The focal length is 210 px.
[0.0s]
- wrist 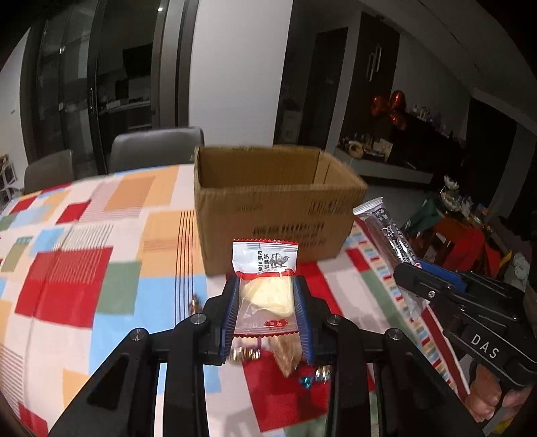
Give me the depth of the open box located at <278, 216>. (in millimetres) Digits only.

252

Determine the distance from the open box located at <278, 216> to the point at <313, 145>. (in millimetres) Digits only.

3112

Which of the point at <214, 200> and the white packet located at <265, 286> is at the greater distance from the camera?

point at <214, 200>

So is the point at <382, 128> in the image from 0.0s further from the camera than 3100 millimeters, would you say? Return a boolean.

False

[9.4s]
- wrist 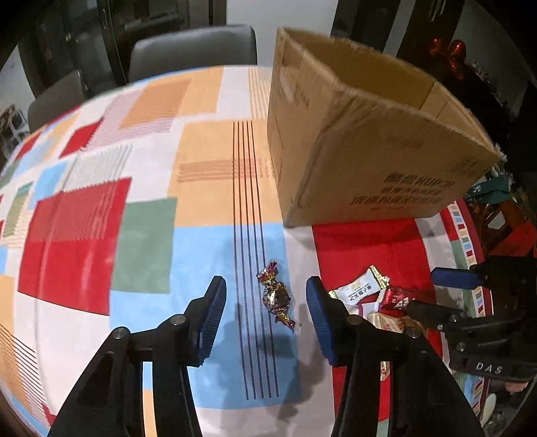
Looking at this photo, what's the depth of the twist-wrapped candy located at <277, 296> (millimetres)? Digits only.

164

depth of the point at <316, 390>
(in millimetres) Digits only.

141

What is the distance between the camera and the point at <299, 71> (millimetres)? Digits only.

104

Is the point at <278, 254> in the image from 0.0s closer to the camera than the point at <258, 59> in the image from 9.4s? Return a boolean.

True

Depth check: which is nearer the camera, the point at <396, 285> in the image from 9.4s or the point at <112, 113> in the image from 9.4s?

point at <396, 285> in the image from 9.4s

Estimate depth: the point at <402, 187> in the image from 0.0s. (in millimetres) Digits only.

2626

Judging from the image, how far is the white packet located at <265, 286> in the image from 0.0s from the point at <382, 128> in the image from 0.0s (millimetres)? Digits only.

2889

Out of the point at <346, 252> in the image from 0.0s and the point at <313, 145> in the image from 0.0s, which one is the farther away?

point at <313, 145> in the image from 0.0s

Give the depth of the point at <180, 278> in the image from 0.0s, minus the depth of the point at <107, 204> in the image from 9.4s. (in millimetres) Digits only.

88

